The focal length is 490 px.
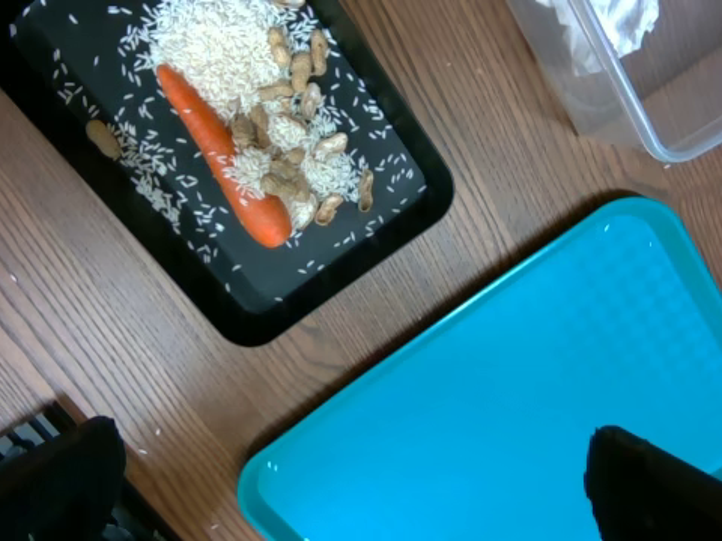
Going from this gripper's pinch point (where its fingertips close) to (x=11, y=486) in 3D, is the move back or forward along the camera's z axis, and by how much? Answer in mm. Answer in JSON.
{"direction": "back", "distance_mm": 30}

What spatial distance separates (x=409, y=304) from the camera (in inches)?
14.96

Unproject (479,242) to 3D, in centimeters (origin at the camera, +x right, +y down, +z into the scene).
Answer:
(8.9, -2.1, 37.1)

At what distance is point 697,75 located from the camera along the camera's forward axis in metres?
0.335

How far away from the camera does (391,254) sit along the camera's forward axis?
1.131ft

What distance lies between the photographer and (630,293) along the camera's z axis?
0.391m

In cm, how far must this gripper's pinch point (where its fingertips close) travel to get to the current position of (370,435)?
32.7

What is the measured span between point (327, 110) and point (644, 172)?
242mm

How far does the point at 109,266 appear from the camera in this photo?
0.350m

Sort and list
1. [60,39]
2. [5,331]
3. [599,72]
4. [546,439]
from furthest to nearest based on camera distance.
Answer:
[546,439]
[5,331]
[60,39]
[599,72]

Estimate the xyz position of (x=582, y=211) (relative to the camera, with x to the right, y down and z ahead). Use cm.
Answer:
(16.9, -4.5, 37.2)

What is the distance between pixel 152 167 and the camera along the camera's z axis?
332mm

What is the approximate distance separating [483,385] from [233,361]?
202mm

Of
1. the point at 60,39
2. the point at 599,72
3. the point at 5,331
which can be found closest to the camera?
the point at 599,72

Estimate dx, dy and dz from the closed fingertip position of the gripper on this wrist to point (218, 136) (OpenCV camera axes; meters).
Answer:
(-0.089, -0.120, 0.217)

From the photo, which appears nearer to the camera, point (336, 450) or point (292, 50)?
point (292, 50)

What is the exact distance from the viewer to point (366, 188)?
348 millimetres

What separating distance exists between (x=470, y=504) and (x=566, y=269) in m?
0.224

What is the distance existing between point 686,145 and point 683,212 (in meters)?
0.142

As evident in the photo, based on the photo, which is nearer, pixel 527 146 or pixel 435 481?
pixel 527 146

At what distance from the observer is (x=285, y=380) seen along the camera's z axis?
0.388 meters

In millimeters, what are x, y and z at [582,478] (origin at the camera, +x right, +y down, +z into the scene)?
(199, 187, 436)

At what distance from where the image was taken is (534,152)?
35.7cm

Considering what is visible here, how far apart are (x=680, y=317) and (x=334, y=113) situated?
32.3 centimetres

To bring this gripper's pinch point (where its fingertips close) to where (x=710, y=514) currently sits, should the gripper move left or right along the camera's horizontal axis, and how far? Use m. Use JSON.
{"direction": "right", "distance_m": 0.048}

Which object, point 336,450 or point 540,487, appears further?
point 540,487

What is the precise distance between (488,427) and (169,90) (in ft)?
1.159
